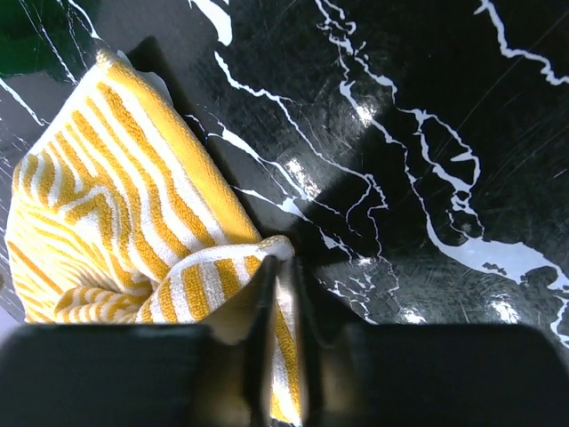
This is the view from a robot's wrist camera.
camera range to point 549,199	8.7 centimeters
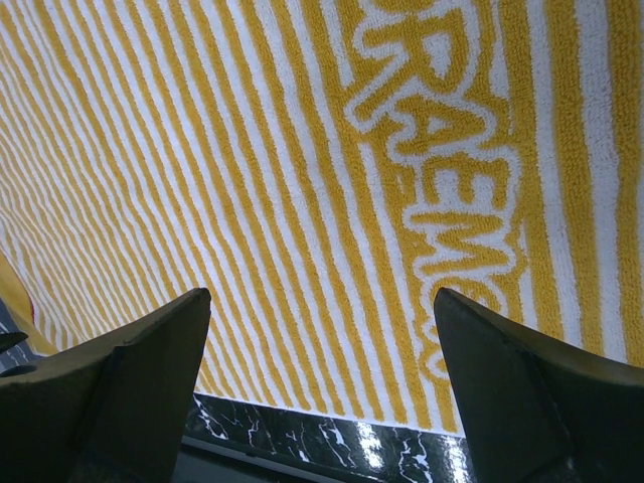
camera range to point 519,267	17.9 centimeters
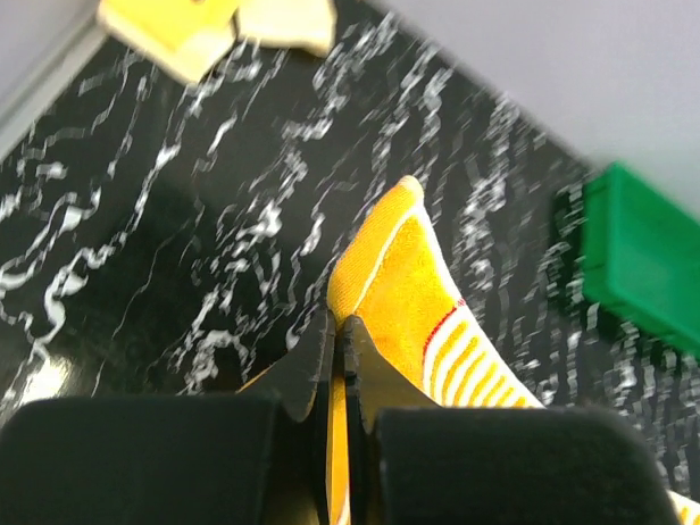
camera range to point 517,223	67.0 centimeters
